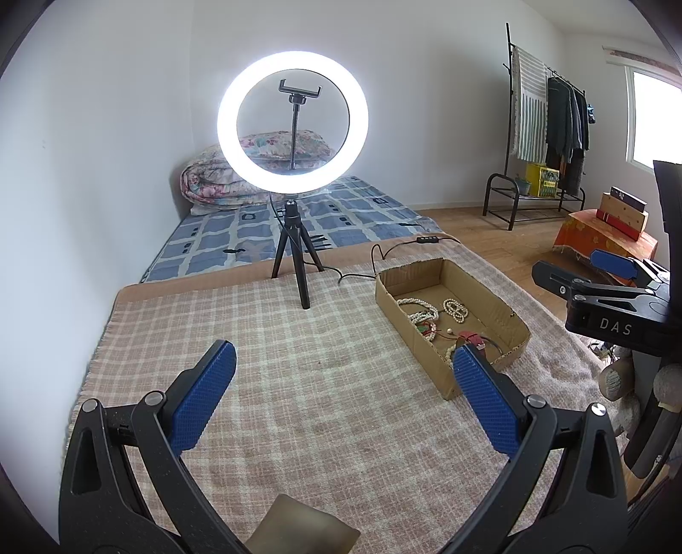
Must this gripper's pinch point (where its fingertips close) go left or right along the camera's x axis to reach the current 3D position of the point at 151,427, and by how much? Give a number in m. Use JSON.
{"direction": "left", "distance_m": 0.054}

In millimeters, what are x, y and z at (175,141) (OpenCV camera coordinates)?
(-818, -623, 988)

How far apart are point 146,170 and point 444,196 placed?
2047mm

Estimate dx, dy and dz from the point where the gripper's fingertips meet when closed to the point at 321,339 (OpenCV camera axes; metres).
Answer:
(-0.034, 0.083, 0.296)

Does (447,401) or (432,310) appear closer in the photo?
(447,401)

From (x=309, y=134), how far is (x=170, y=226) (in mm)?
746

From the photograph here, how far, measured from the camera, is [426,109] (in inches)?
62.91

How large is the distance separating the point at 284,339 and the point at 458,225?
165.9 cm

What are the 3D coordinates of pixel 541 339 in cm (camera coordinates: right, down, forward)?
(37.9, 13.5, 37.9)

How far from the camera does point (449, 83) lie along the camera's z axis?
1.516 m

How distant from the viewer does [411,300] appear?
0.487 metres

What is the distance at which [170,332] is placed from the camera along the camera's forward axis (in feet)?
1.383

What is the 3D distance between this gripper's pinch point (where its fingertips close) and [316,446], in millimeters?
226

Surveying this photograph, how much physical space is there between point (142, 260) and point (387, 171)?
162.5 cm

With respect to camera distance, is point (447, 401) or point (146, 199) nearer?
point (447, 401)

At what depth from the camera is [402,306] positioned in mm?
482

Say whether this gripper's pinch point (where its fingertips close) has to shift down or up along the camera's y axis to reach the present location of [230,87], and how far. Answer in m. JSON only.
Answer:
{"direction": "up", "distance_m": 0.320}

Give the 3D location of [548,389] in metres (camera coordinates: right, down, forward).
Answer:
(0.327, 0.191, 0.286)

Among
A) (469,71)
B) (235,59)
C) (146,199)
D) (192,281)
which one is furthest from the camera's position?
(469,71)

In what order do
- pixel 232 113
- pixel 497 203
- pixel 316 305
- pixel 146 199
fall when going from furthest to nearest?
pixel 497 203
pixel 146 199
pixel 316 305
pixel 232 113

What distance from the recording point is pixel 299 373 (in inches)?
14.31

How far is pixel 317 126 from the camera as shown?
4.906 feet

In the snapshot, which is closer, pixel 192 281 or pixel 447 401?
pixel 447 401

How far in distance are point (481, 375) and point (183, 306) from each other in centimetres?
56.8

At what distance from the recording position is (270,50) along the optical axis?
45.58 inches

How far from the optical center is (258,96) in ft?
4.170

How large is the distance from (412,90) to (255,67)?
1.653 meters
